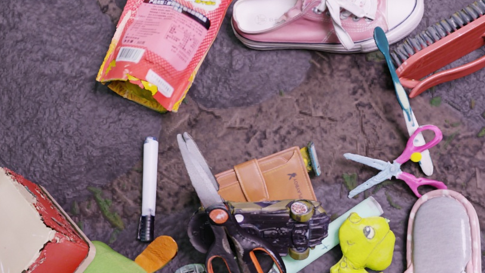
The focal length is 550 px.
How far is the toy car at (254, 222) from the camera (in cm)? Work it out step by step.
Endpoints: (188, 231), (329, 224)
Physical size ≈ 15.7 cm
Size in pixels = √((329 - 188)² + (231 - 224)²) = 141 px
Depth = focal length × physical size / size in pixels = 550 × 15.7 / 141 = 61.2 cm
